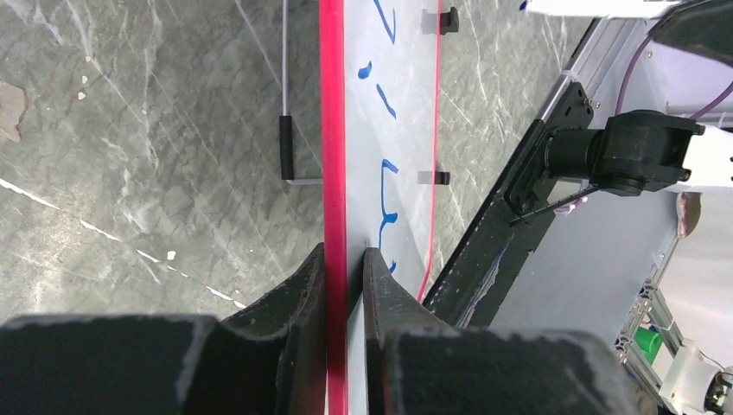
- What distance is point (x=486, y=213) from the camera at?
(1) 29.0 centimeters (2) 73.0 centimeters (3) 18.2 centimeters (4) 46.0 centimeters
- (4) 46.0 centimeters
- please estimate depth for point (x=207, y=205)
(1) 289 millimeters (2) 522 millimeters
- (1) 289 millimeters
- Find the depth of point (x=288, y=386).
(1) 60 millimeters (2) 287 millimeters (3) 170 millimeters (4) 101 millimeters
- (1) 60 millimeters
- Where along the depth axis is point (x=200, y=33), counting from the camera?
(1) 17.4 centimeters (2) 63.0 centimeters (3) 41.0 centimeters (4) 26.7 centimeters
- (4) 26.7 centimeters
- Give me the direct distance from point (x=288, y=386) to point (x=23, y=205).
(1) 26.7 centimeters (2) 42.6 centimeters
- (1) 26.7 centimeters
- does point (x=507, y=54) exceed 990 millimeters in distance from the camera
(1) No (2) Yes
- (1) No
